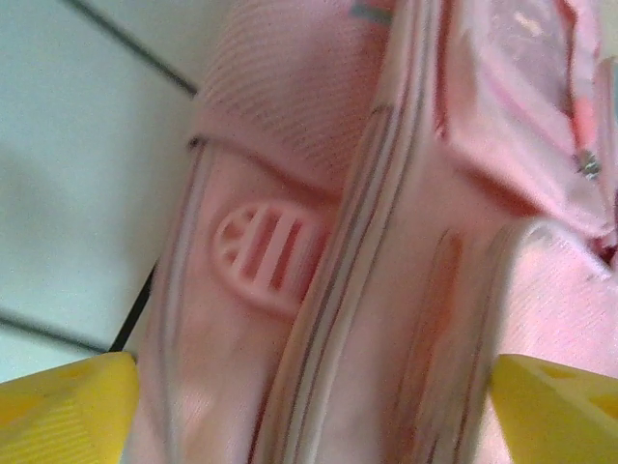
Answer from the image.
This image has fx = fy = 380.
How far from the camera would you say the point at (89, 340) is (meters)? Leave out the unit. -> 0.128
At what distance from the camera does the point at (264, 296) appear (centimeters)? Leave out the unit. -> 12.4
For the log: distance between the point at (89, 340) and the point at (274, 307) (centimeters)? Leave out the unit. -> 6.4
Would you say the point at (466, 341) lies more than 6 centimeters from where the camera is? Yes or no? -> yes
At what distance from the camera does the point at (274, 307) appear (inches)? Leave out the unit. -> 4.9
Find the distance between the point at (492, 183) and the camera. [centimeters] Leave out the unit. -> 13.8
